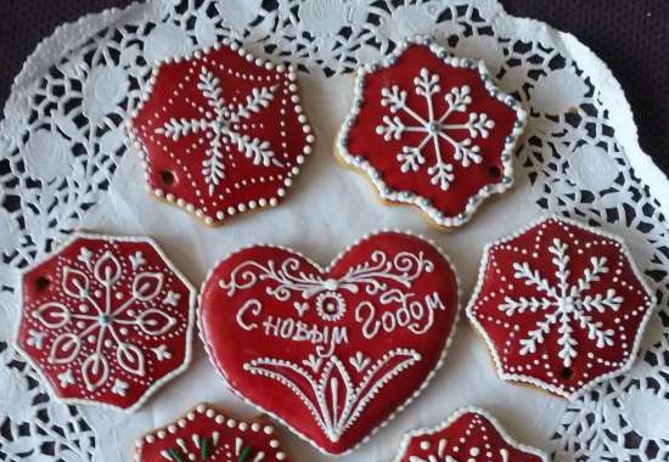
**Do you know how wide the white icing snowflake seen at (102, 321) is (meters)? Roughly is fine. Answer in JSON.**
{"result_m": 0.05}

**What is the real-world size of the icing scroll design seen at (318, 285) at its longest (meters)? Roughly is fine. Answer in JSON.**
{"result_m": 0.08}

